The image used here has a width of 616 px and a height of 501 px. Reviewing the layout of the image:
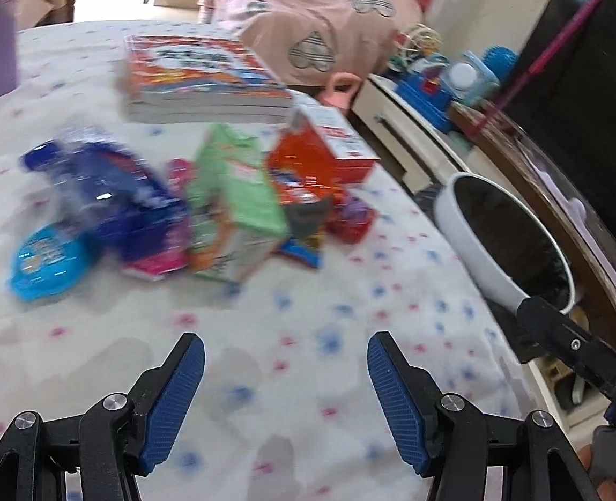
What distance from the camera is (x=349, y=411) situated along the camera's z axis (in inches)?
6.14

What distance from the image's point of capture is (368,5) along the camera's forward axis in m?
1.14

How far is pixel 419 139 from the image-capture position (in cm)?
110.9

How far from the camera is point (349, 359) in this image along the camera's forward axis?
17.7 cm

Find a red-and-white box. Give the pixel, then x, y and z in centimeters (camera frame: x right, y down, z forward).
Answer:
[334,138], at (2.4, -9.9, 28.0)

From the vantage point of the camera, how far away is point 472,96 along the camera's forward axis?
41.79 inches

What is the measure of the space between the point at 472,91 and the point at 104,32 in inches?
47.46

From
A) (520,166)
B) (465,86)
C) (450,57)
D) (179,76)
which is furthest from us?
(450,57)

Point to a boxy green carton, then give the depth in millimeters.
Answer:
[235,202], 153 millimeters

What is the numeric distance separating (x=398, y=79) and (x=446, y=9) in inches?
18.74

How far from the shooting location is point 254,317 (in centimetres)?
17.2

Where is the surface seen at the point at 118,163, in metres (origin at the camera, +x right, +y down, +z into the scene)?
(-0.092, -0.043, 0.139)

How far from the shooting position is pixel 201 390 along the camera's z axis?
137mm

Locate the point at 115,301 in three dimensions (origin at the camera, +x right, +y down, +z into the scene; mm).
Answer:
(-96, 26, 145)

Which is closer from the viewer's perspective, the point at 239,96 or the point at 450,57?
the point at 239,96

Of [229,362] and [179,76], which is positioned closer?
[229,362]

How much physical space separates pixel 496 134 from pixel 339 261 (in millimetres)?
1020

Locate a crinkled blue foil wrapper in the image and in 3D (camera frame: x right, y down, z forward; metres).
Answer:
(111, 191), at (-0.090, -0.028, 0.132)

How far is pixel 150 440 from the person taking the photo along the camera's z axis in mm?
64

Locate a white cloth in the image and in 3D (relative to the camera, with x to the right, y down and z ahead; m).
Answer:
[299, 438], at (-0.003, 0.088, 0.138)

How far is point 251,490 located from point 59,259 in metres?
0.14
